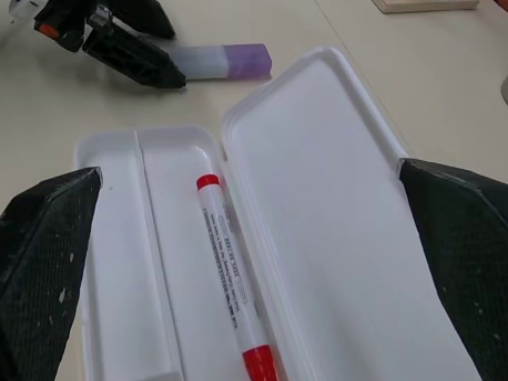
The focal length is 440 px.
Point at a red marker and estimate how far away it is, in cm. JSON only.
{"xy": [255, 350], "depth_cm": 20.2}
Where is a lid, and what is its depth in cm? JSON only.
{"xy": [362, 326], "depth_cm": 18.8}
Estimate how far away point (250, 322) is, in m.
0.210
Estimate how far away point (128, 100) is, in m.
0.302
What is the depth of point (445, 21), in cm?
45.7
